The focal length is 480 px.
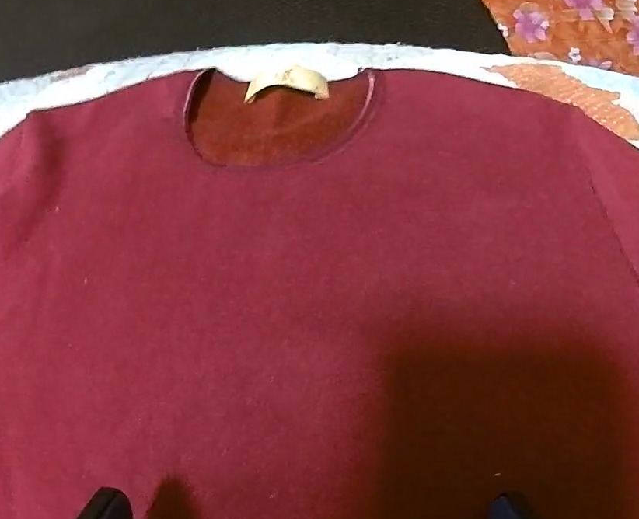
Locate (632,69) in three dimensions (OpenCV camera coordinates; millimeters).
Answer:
(261, -178, 324)

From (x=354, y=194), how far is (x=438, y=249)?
0.044 metres

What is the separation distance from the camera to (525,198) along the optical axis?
0.187m

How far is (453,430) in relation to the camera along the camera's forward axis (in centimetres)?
12.8

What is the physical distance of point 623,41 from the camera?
1.012 ft

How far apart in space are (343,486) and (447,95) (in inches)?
7.86

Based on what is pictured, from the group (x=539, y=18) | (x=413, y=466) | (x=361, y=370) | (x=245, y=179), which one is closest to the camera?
(x=413, y=466)

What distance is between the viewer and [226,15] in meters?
0.361

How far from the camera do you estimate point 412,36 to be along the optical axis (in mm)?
353

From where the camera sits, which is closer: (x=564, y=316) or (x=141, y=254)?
(x=564, y=316)

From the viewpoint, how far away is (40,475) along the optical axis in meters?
0.128

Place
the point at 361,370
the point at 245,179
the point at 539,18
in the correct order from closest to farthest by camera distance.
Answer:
1. the point at 361,370
2. the point at 245,179
3. the point at 539,18

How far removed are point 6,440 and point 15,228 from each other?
4.62 inches

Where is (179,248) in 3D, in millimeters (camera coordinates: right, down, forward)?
(-55, -6, 188)

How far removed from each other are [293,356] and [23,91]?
1.244ft

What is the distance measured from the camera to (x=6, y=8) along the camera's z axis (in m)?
0.371

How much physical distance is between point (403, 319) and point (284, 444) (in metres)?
0.056

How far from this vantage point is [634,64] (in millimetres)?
320

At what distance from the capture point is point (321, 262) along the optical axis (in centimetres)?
17.6

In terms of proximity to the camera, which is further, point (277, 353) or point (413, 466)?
point (277, 353)

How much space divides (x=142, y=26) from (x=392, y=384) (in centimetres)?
38.5

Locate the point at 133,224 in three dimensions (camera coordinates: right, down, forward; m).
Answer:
(-0.081, -0.018, 0.201)

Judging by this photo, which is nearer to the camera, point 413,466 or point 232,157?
point 413,466
